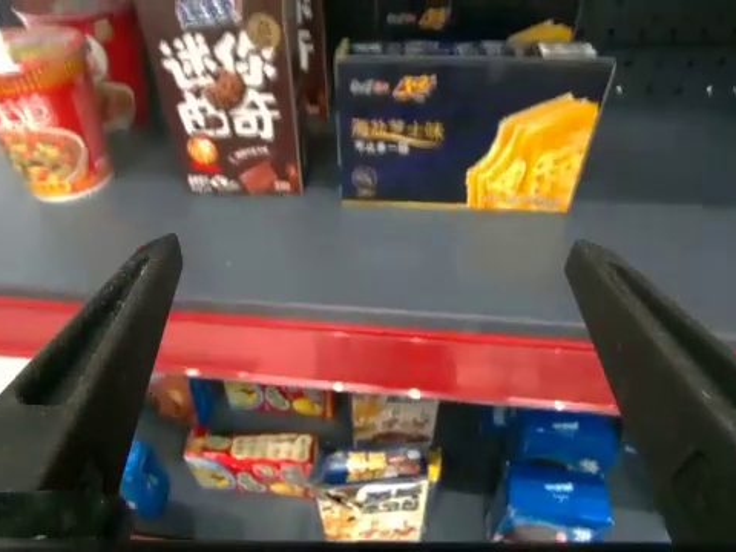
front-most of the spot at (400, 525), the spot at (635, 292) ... the spot at (635, 292)
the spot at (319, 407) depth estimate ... 606 millimeters
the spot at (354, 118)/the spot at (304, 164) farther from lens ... the spot at (304, 164)
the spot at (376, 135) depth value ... 310 millimeters
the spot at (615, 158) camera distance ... 400 millimeters
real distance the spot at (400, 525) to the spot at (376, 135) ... 382 millimeters
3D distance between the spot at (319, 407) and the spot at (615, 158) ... 407 millimeters
